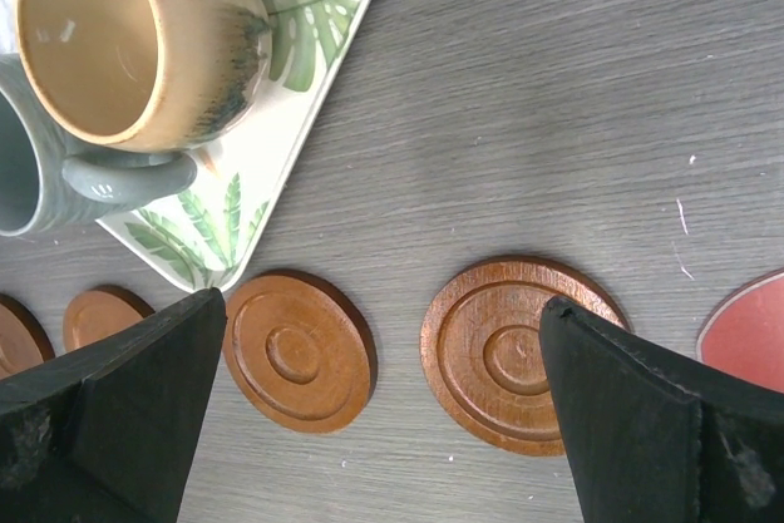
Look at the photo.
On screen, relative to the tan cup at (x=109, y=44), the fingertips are lower.
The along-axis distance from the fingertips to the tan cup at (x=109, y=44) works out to 15.9 centimetres.
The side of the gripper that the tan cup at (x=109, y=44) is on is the left.
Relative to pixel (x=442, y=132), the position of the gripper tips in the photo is lower.
